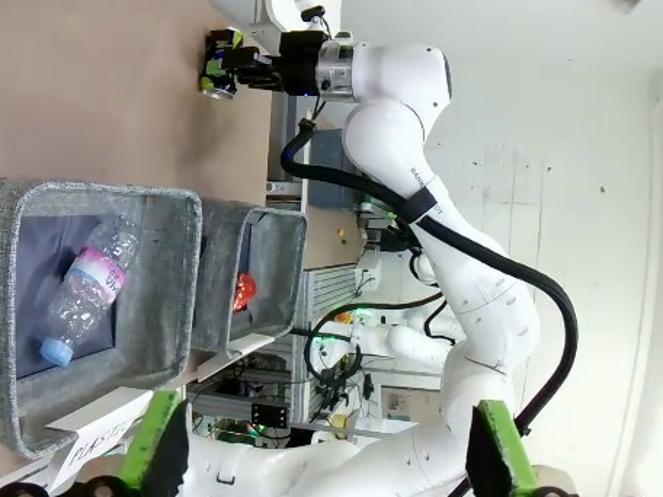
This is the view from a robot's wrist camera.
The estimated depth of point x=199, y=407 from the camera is 213 cm.
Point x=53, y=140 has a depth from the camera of 47 cm.
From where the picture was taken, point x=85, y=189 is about 40 cm away.
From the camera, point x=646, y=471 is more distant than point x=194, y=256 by 206 cm.
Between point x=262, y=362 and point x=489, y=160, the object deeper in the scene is point x=489, y=160.
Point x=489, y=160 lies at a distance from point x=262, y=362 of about 208 cm.
